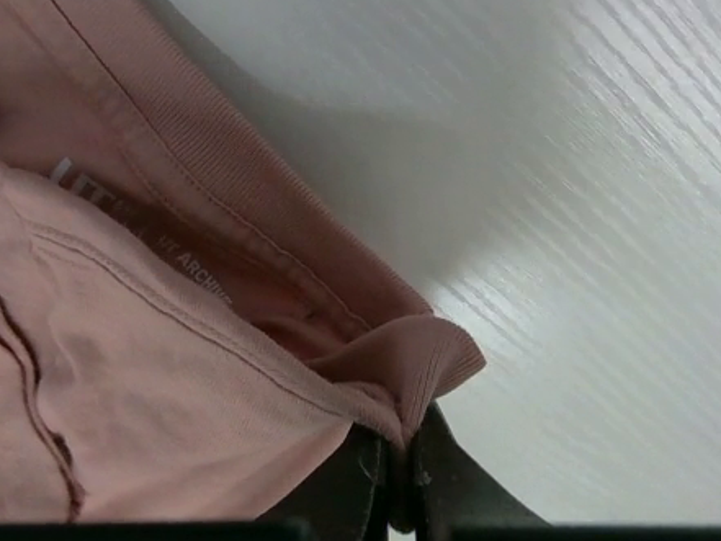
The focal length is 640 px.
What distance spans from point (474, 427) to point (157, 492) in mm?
97

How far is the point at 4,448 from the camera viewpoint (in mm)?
204

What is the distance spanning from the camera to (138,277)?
0.161m

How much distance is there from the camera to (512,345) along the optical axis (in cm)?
17.6

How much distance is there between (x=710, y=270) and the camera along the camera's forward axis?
155 mm

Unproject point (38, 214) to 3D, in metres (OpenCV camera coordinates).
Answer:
(-0.080, -0.014, 0.166)

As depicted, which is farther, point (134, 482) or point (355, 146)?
point (134, 482)

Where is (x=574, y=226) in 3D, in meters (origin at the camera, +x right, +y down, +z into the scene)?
(0.053, -0.011, 0.156)

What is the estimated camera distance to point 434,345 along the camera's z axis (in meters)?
0.141

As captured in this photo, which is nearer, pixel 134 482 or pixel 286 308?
pixel 286 308

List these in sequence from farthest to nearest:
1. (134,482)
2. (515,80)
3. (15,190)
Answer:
(134,482) → (15,190) → (515,80)

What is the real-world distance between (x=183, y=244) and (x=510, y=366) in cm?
9.5

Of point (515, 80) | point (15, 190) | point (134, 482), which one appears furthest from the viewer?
point (134, 482)

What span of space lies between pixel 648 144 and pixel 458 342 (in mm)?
63

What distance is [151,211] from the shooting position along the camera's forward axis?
166mm

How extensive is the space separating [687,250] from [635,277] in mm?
14

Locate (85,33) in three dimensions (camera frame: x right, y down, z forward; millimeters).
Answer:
(-63, -54, 155)

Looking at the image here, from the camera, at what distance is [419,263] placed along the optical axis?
16.9 cm

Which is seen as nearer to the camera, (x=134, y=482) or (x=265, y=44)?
(x=265, y=44)

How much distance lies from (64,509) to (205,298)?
102mm

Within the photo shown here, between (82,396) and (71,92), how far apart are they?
82mm

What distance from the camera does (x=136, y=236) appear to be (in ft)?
0.554

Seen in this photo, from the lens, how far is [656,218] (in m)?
0.151
